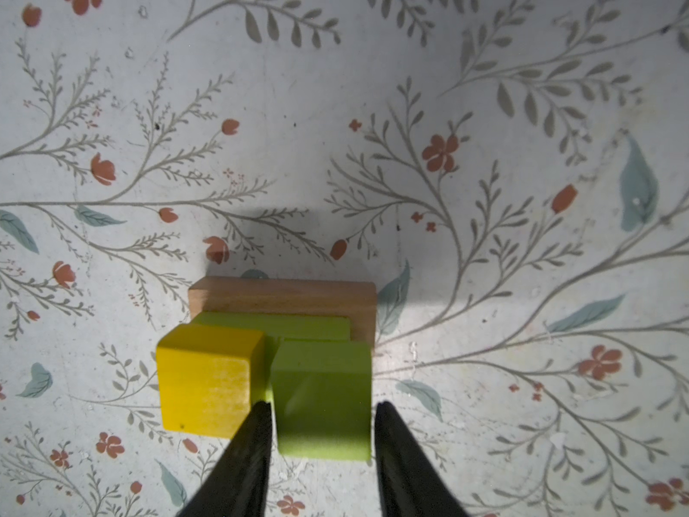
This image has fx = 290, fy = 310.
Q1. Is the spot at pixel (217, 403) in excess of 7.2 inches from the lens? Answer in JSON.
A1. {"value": false}

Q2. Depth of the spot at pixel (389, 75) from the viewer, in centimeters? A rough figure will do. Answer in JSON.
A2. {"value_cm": 10}

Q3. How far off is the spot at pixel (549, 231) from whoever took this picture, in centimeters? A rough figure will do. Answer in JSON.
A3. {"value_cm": 12}

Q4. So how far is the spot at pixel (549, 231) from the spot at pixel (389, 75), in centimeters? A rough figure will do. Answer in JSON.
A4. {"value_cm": 8}

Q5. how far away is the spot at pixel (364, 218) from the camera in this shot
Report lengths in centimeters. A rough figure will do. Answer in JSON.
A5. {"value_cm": 12}

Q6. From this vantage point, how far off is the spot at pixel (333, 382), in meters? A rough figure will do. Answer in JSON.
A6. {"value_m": 0.08}

